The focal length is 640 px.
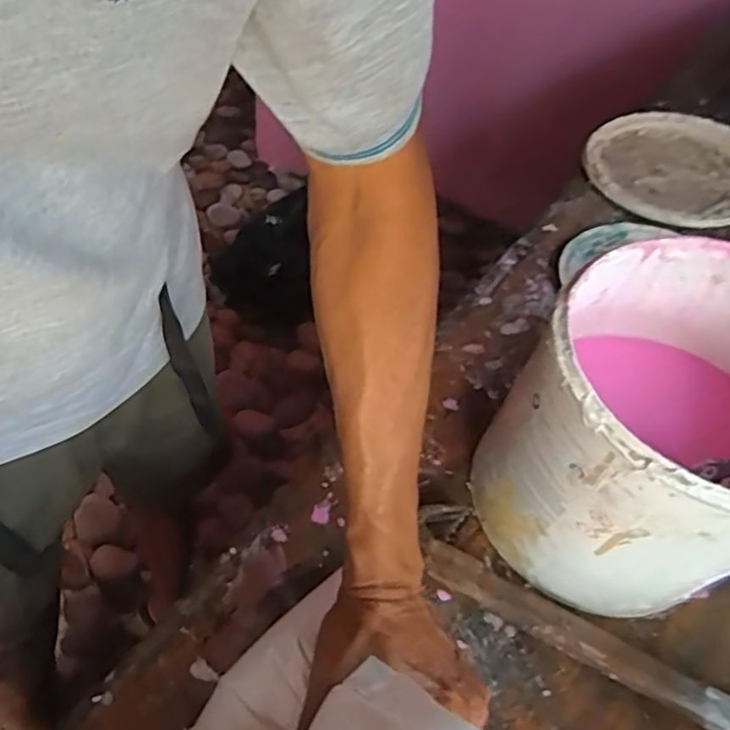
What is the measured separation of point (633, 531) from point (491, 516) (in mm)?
121

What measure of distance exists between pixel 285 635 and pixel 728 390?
1.133ft

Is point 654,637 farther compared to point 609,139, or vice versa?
point 609,139

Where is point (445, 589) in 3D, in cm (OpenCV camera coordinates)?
(5.0, 15.6, 45.4)

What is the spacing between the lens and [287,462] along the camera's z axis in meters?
1.318

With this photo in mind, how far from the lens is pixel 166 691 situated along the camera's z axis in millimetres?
391

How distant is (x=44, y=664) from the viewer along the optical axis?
581 mm

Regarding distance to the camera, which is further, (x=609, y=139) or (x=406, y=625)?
(x=609, y=139)

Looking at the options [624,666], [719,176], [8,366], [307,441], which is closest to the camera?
[8,366]

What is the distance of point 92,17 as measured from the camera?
7.87 inches

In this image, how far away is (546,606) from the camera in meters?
0.452

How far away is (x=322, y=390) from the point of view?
56.13 inches

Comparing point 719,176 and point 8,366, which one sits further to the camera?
point 719,176

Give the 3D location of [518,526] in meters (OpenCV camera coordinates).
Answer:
(0.097, 0.110, 0.451)

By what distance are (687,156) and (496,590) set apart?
0.593m

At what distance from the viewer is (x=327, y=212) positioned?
1.135 ft

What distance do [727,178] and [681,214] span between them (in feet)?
0.330

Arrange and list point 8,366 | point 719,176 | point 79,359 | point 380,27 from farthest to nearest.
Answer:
point 719,176
point 79,359
point 8,366
point 380,27

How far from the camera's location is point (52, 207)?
10.86 inches

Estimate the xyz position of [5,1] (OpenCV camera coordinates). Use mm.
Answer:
(-107, -108, 176)

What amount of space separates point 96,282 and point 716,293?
387mm

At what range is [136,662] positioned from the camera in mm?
401

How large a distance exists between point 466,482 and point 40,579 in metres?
0.400
